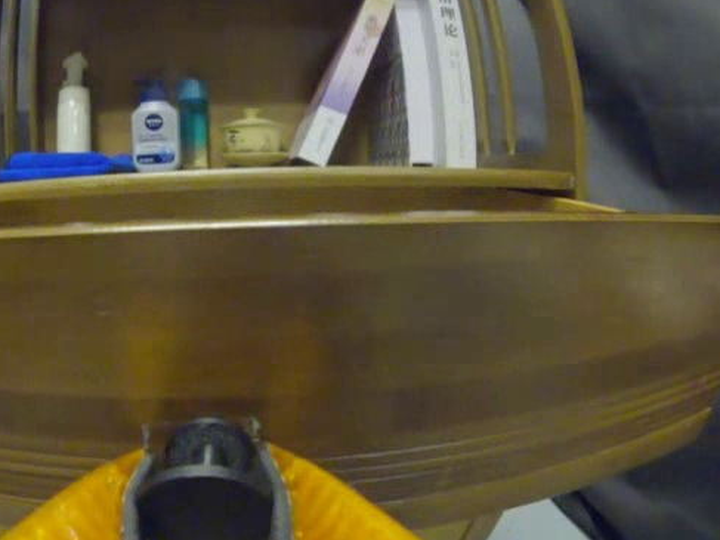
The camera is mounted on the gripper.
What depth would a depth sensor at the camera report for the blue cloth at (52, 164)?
41.9 cm
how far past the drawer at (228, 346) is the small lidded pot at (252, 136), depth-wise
38.2 cm
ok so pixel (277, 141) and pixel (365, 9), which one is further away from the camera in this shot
pixel (277, 141)
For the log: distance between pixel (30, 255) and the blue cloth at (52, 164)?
39.8 cm
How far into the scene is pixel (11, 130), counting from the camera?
43.7 cm
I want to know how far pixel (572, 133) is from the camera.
32.6 cm
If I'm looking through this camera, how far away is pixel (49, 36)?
49.4 cm
